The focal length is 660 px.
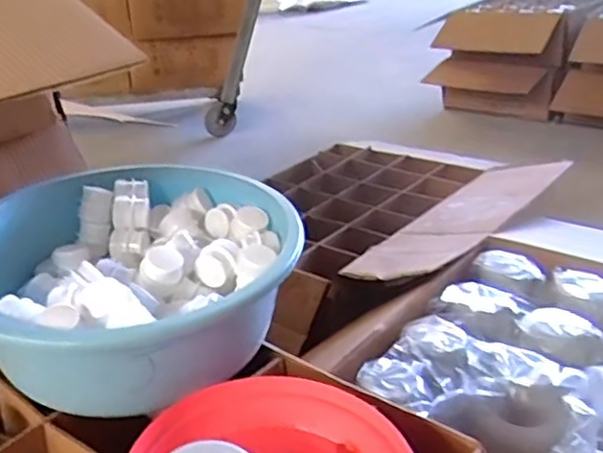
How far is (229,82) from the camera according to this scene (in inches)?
111.33

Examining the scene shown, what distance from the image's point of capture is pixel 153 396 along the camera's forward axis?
2.051 ft

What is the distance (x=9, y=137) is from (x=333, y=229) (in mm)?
824

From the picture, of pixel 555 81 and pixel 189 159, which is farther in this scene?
pixel 189 159

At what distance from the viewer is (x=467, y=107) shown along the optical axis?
284.9cm

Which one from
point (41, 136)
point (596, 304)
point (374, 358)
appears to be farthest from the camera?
point (596, 304)

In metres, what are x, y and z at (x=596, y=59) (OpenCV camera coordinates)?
(1.057, -0.597, 2.439)

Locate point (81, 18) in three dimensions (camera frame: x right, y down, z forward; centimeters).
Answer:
(-24.4, -22.9, 72.3)

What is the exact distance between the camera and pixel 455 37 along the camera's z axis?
2743 mm

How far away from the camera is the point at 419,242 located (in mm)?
1327

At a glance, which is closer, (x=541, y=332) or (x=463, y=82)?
(x=541, y=332)

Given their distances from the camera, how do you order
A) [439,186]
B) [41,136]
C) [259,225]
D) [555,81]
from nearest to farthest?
[259,225] → [41,136] → [439,186] → [555,81]

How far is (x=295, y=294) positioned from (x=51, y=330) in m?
0.747

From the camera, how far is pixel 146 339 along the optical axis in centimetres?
56.0

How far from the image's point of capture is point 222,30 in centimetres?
278.5

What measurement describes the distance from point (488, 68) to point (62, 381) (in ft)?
7.661

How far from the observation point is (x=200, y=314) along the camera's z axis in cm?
57.7

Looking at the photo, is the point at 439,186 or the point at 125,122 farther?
the point at 125,122

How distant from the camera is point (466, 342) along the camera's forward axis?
3.218 ft

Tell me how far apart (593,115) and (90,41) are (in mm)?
2289

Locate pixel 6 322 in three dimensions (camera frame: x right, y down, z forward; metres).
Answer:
(-0.251, 0.082, 0.553)

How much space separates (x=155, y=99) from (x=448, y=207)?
5.269ft

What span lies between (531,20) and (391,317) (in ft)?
6.877
